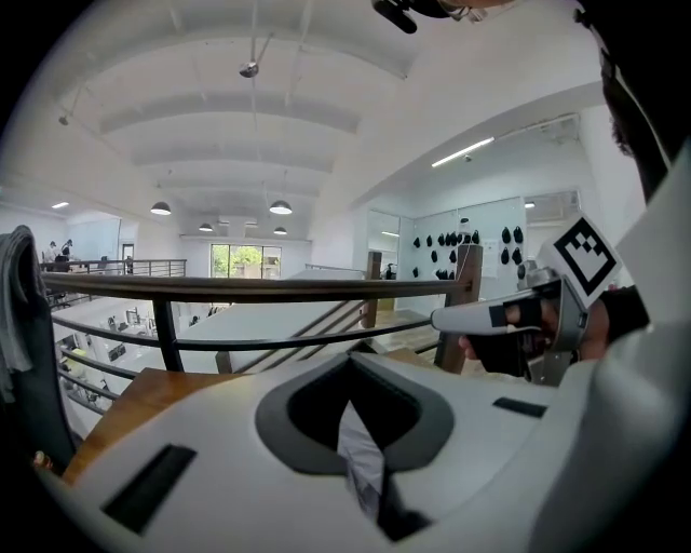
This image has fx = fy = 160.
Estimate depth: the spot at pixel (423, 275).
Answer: Close to 3.98 m.
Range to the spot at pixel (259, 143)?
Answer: About 2.74 m from the camera.
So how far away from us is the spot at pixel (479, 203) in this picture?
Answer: Roughly 2.50 m from the viewpoint.
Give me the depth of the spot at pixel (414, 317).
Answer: The camera is 3.72 m from the spot at pixel (414, 317).
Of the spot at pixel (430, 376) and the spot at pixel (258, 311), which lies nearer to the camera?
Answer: Pretty sure it's the spot at pixel (430, 376).
